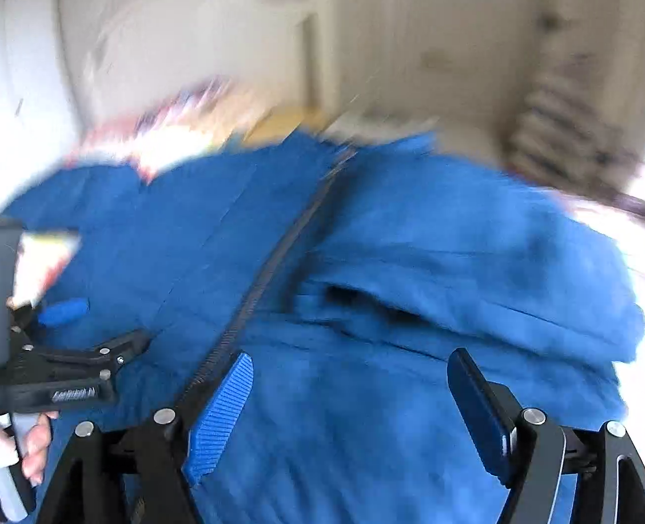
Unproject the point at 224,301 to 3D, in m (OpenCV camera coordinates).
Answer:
(-0.071, 0.028, 0.211)

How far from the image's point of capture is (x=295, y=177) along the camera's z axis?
13.31 inches

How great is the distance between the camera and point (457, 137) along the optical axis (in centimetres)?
84.8

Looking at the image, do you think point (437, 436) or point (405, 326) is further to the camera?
point (405, 326)

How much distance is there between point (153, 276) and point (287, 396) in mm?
164

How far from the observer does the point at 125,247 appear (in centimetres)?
27.3

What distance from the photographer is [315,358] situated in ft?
0.548

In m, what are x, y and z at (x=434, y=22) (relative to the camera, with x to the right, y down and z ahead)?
(0.344, -0.814, 0.750)

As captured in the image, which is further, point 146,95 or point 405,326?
point 146,95

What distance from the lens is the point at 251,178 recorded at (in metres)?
0.346

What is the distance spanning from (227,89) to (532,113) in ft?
3.508

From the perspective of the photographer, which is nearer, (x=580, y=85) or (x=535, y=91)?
(x=580, y=85)

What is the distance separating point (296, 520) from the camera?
0.099m

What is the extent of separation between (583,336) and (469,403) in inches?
4.98

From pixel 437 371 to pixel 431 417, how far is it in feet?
0.089

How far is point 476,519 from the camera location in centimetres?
8.8

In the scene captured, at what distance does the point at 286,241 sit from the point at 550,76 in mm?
795

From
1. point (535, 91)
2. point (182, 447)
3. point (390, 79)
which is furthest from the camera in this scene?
point (390, 79)

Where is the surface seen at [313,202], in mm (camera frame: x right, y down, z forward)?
(-9, -58, 300)

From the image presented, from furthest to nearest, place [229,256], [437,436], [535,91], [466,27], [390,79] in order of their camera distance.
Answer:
[390,79], [466,27], [535,91], [229,256], [437,436]

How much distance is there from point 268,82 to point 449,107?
2.275 ft

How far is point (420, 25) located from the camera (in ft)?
2.533

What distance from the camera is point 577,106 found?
0.475 meters
